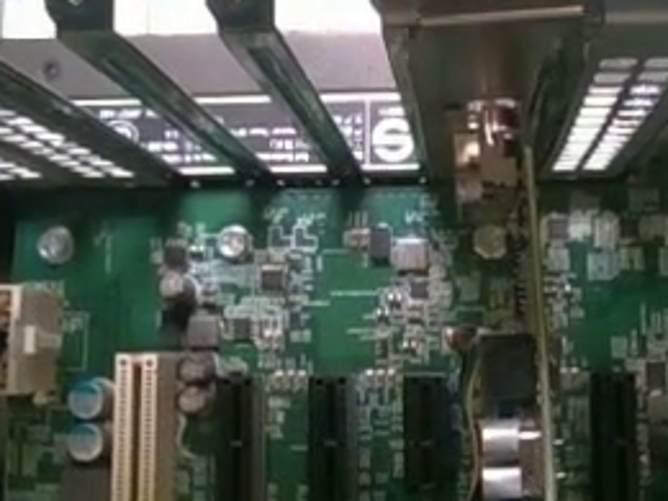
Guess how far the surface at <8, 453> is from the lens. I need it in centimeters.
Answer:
approx. 23.5 centimeters
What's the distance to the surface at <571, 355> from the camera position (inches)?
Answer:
approx. 8.7 inches
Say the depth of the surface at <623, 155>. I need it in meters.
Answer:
approx. 0.195 meters
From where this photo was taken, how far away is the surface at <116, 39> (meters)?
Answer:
approx. 0.132 meters
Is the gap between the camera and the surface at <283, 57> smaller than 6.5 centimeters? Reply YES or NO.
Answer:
NO
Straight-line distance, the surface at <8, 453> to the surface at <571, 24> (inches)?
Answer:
approx. 6.6 inches
